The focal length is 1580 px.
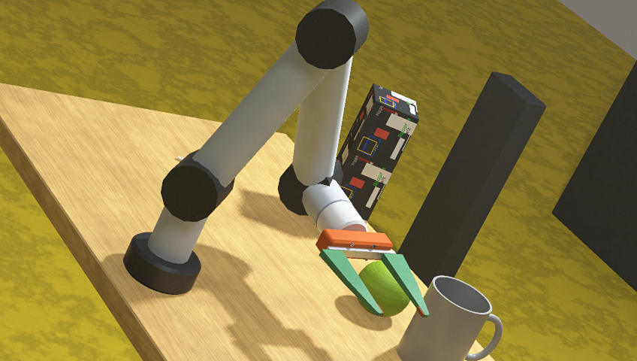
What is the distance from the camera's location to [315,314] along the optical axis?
2.006 metres

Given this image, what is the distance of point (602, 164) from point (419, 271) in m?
1.489

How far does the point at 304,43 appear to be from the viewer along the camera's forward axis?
68.92 inches

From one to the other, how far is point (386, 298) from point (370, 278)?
1.32 inches

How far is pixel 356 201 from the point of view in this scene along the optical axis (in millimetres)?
2246

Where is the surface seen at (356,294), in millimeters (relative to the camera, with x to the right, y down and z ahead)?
(45, 134, 1852)

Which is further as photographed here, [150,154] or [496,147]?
[496,147]

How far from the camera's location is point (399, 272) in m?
1.925

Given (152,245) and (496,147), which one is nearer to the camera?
(152,245)

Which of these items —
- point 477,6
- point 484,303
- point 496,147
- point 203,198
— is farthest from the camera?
point 477,6

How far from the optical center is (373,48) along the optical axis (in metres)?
5.733

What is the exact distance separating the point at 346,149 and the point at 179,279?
18.05 inches

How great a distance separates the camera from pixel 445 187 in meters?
3.467

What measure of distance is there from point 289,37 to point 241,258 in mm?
3389

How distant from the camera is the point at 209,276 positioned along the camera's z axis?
1.970 meters

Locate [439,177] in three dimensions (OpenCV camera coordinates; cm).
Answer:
(26.7, -0.6, 348.8)

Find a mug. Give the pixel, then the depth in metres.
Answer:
(449,324), 1.957 metres

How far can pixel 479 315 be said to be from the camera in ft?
6.423
